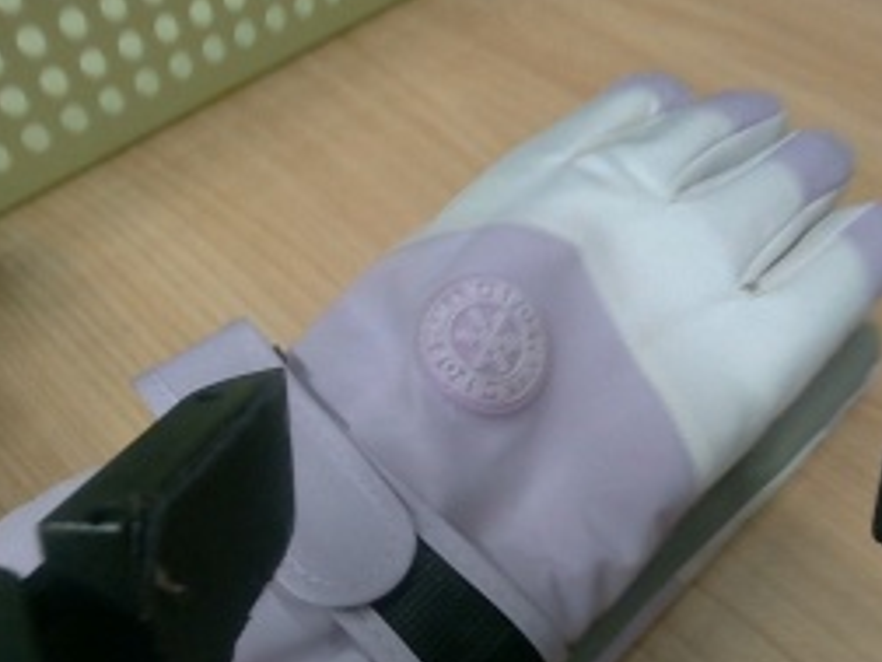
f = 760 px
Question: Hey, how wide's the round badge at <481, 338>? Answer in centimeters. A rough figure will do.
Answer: roughly 3 centimeters

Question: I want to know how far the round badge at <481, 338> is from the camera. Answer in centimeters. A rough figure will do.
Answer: roughly 16 centimeters

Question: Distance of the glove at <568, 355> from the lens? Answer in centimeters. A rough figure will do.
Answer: roughly 16 centimeters

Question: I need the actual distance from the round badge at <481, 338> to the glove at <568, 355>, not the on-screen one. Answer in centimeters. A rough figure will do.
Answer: roughly 2 centimeters

